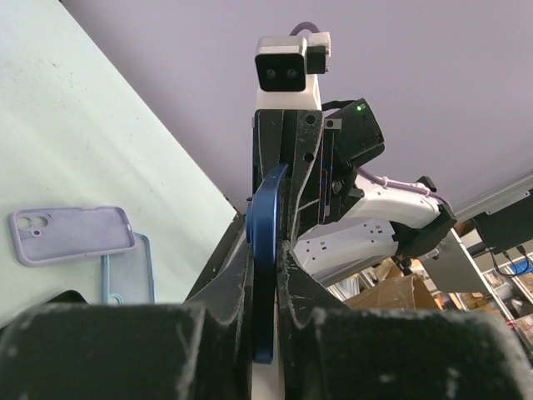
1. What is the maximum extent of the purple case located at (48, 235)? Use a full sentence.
Tip to tip, the purple case located at (48, 235) measures about 15.2 centimetres.
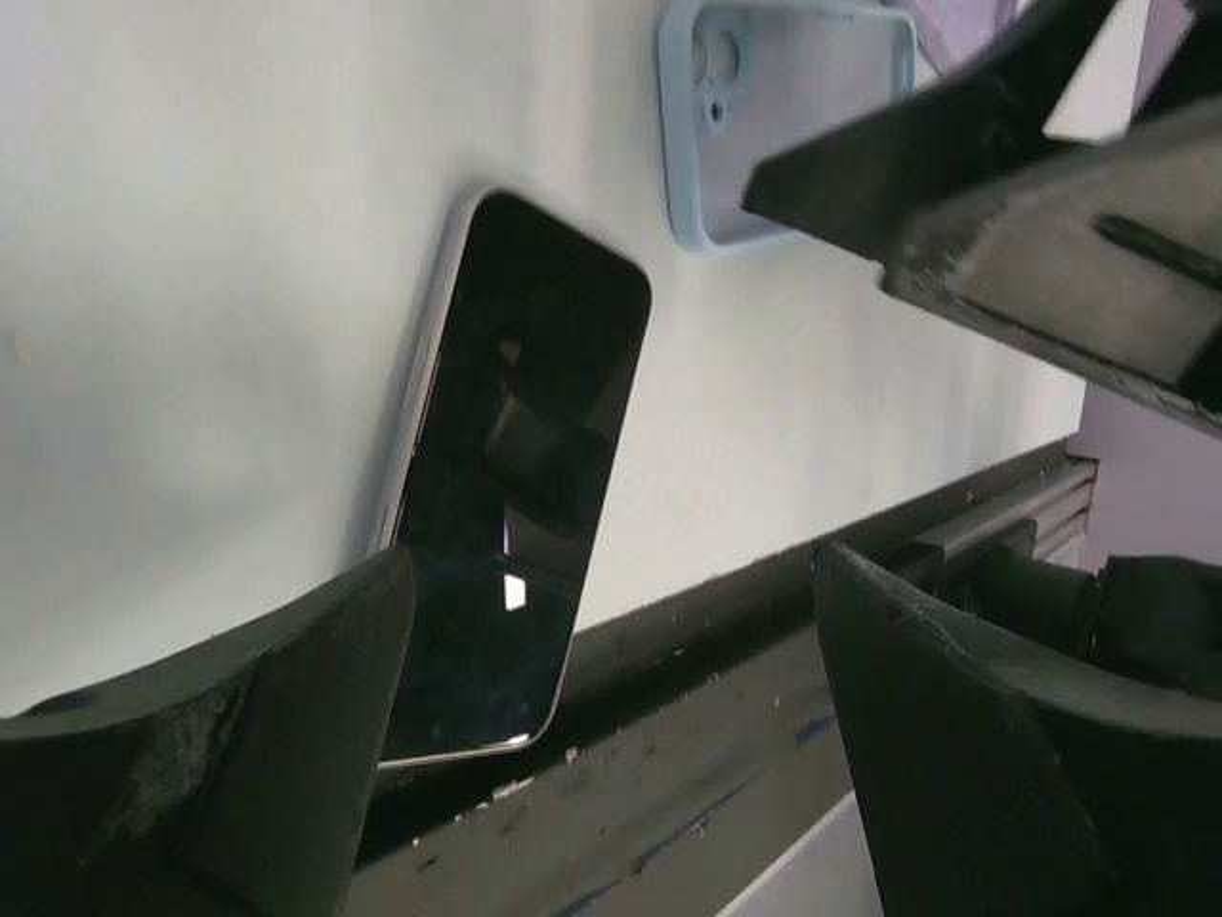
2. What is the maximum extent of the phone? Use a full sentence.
Tip to tip, the phone measures about 14.4 centimetres.
